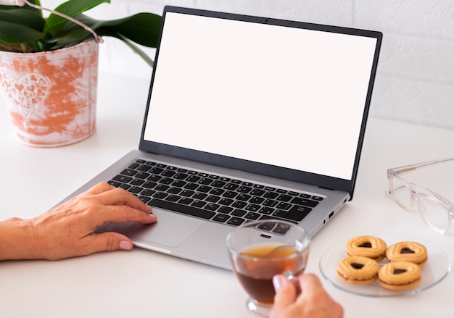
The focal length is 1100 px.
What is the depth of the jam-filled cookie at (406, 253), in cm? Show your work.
Endpoints: (386, 249), (427, 256)
Real size: about 4.5 cm
Apparent size = sqrt((427 - 386)^2 + (256 - 249)^2) = 42 px
Depth = focal length * real size / apparent size = 1100 * 4.5 / 42 = 117.9 cm
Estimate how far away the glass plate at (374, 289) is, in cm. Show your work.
Endpoints: (319, 271), (450, 263)
Real size: about 14.0 cm
Apparent size = sqrt((450 - 319)^2 + (271 - 263)^2) = 131 px
Depth = focal length * real size / apparent size = 1100 * 14.0 / 131 = 117.6 cm
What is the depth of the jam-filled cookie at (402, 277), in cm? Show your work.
Endpoints: (377, 275), (421, 275)
Real size: about 4.5 cm
Apparent size = 421 - 377 = 44 px
Depth = focal length * real size / apparent size = 1100 * 4.5 / 44 = 112.5 cm
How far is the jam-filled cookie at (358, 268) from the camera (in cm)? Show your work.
Endpoints: (336, 268), (378, 271)
Real size: about 4.4 cm
Apparent size = sqrt((378 - 336)^2 + (271 - 268)^2) = 42 px
Depth = focal length * real size / apparent size = 1100 * 4.4 / 42 = 115.2 cm
